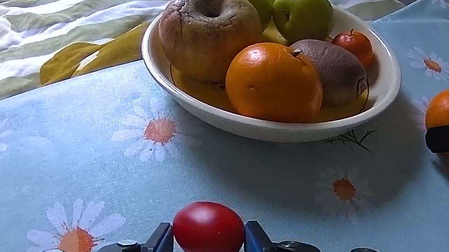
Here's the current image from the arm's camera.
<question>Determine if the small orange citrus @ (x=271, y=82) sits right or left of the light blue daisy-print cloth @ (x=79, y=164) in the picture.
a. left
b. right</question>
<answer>b.</answer>
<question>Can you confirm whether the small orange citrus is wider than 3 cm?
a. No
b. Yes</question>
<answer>b.</answer>
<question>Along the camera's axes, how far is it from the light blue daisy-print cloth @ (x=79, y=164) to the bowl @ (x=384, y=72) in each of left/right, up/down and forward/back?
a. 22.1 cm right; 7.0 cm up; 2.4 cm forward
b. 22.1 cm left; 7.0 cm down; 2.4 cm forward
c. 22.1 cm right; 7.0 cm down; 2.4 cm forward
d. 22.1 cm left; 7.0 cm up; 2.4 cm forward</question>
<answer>a.</answer>
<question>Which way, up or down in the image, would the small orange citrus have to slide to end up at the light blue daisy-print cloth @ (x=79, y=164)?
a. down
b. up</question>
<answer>a.</answer>
